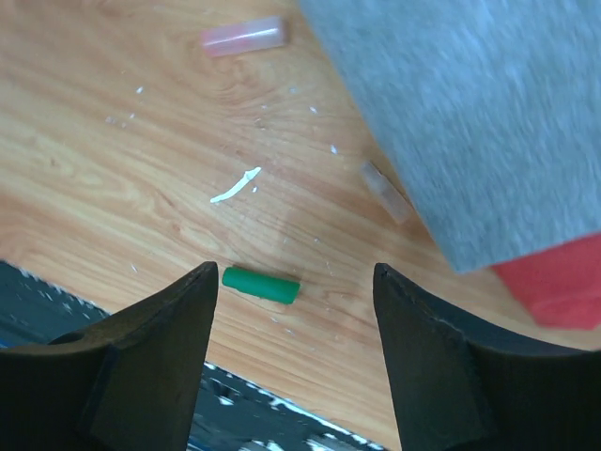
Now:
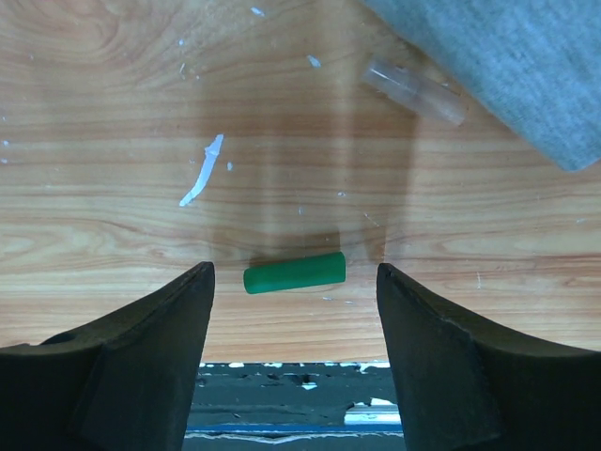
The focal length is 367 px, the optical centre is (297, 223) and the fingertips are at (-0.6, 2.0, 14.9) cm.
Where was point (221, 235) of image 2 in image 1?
[225, 234]
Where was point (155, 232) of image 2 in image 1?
[183, 212]
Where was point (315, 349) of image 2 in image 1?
[246, 365]
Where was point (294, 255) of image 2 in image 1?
[267, 272]
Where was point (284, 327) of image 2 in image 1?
[231, 331]
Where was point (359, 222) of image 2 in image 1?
[320, 267]
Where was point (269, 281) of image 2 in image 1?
[240, 282]
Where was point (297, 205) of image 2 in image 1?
[284, 235]
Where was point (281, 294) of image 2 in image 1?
[243, 300]
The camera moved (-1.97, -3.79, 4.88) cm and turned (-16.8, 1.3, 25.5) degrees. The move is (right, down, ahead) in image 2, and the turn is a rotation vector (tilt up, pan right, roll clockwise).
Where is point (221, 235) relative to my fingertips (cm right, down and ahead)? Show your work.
Same point in image 1: (225, 234)
Lens distortion: small
With the camera's turn undone = (225, 234) rotated by (16.8, -1.3, -25.5) degrees = (203, 161)
Parallax in y = 161 - 235 = -74 px
Pixels from centre = 161 - 223 = -62 px
Depth = (focal length * move down - pixels from centre * move ahead) / parallax = (367 * (-3.79) - (-62) * 4.88) / (-74) = (-1390.93 - (-302.56)) / (-74) = -1088.37 / (-74) = 14.7 cm
Right of the camera = (x - centre x) * depth / focal length = (221 - 297) * 14.7 / 367 = -3.0 cm
Down from the camera = (y - centre y) * depth / focal length = (235 - 223) * 14.7 / 367 = 0.5 cm
Offset = (right, down, depth) - fingertips = (-3.0, 0.5, 14.7) - (-0.6, 2.0, 14.9) = (-2.4, -1.5, -0.2) cm
Would the fingertips close on that exact spot? maybe
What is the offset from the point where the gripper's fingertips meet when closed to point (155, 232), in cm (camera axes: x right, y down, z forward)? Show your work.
Same point in image 1: (183, 212)
Lens distortion: small
With the camera's turn undone = (183, 212) rotated by (16.8, -1.3, -25.5) degrees = (153, 159)
Parallax in y = 159 - 232 = -73 px
Pixels from centre = 159 - 223 = -64 px
Depth = (focal length * move down - pixels from centre * move ahead) / parallax = (367 * (-3.79) - (-64) * 4.88) / (-73) = (-1390.93 - (-312.32)) / (-73) = -1078.61 / (-73) = 14.8 cm
Right of the camera = (x - centre x) * depth / focal length = (155 - 297) * 14.8 / 367 = -5.7 cm
Down from the camera = (y - centre y) * depth / focal length = (232 - 223) * 14.8 / 367 = 0.4 cm
Offset = (right, down, depth) - fingertips = (-5.7, 0.4, 14.8) - (-0.6, 2.0, 14.9) = (-5.1, -1.6, -0.1) cm
Would the fingertips close on that exact spot? no
